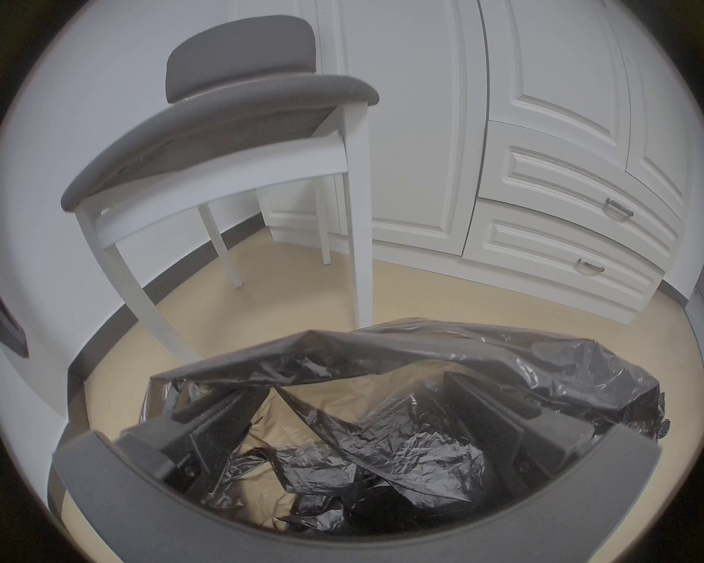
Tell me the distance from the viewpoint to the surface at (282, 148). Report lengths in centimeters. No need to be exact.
roughly 15 centimeters

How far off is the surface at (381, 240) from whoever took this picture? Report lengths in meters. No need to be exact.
roughly 0.61 meters

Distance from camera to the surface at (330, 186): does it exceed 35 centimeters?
yes

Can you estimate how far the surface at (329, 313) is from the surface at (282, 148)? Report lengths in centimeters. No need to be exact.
roughly 40 centimeters

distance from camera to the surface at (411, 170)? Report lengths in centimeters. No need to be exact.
roughly 43 centimeters

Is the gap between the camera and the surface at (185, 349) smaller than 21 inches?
yes

